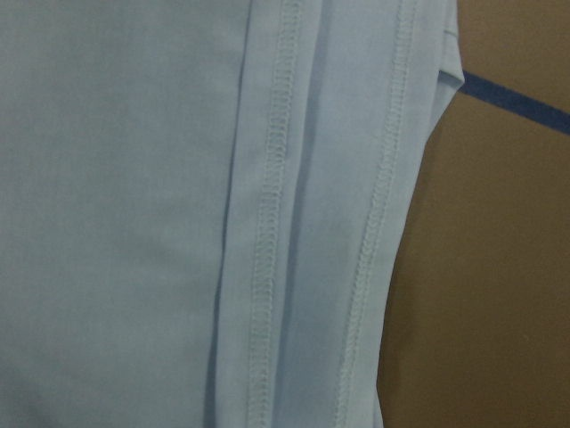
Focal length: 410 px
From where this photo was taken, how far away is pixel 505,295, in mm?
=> 182
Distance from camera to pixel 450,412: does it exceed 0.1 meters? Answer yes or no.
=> Yes
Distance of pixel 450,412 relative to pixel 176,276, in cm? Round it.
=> 13
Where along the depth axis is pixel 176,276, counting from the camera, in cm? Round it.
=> 15
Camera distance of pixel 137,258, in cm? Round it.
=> 15
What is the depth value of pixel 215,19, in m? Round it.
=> 0.16
